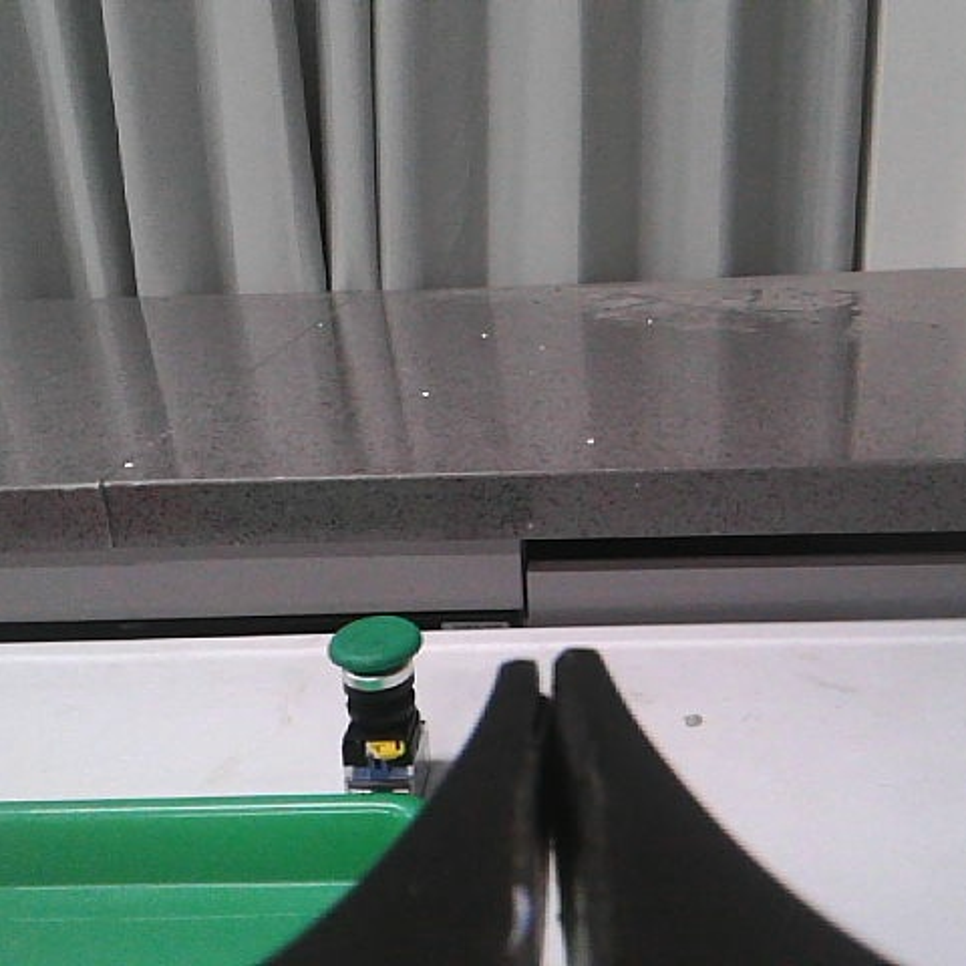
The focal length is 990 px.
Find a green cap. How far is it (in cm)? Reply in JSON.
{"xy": [373, 645], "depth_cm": 40.6}
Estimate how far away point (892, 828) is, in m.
0.406
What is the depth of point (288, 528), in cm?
54.3
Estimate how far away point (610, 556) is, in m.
0.567
